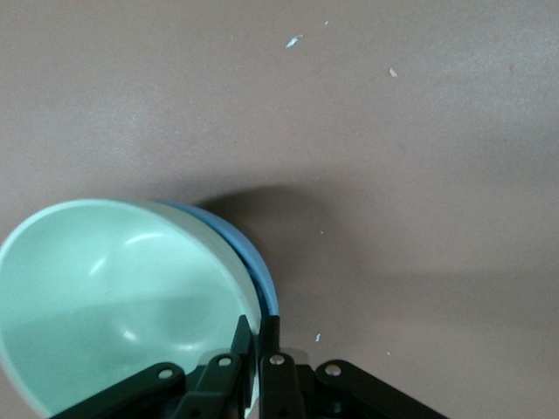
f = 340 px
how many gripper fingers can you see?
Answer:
two fingers
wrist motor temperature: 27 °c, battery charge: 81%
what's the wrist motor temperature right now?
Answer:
27 °c
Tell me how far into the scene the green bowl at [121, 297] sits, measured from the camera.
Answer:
roughly 195 mm
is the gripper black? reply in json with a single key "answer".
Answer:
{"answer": "yes"}
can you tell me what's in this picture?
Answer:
a pale green bowl sits against a blue dish on a plain brownish-grey surface, with a black gripper reaching in from the bottom edge.
